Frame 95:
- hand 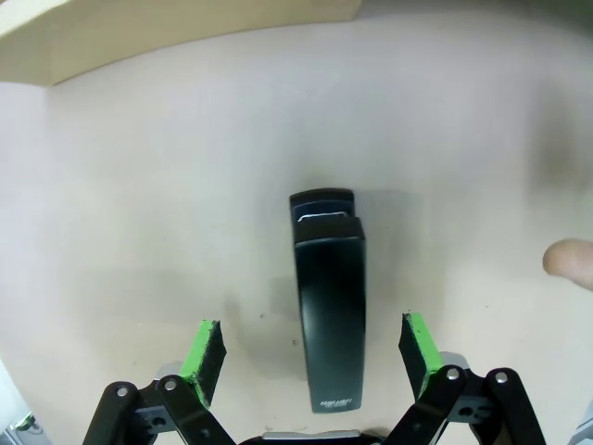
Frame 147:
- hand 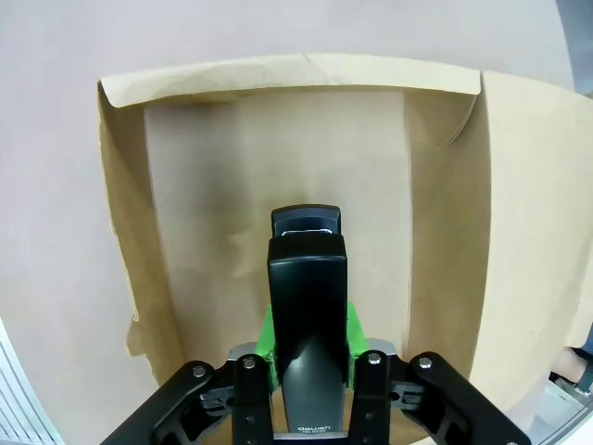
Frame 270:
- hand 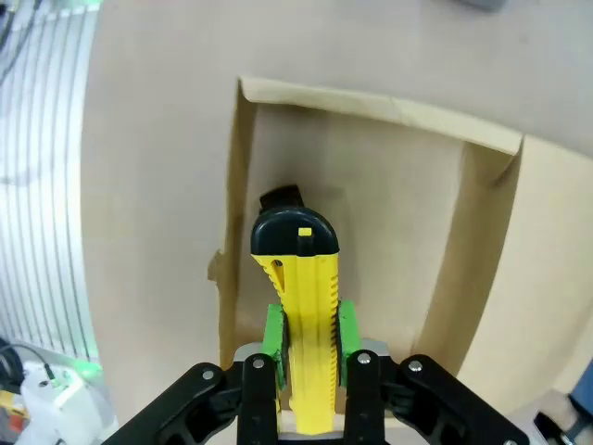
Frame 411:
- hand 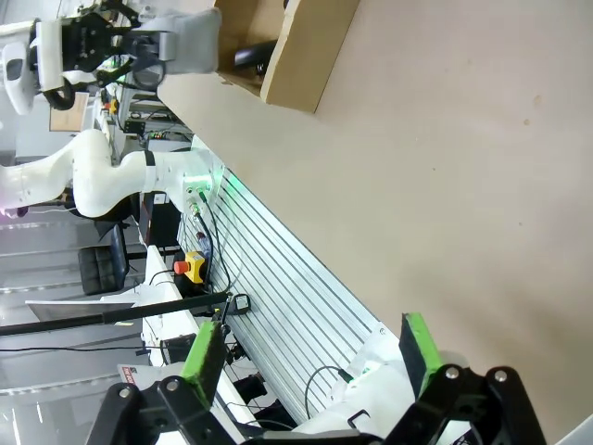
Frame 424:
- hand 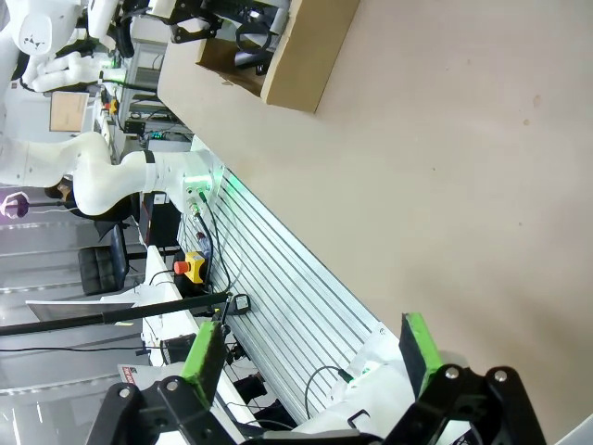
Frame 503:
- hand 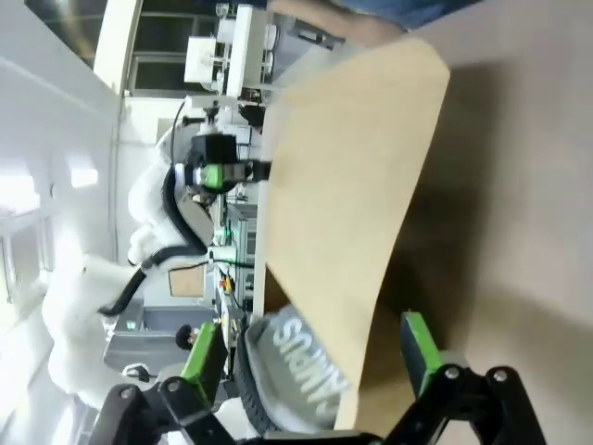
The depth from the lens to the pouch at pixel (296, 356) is 31.0 cm.
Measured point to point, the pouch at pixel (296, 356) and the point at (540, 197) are 25.1 cm apart.
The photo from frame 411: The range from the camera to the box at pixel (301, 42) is 35.0 cm.
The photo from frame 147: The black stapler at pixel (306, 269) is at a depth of 11.6 cm.
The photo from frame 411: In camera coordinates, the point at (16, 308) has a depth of 266.3 cm.
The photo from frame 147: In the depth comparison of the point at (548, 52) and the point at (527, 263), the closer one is the point at (527, 263).
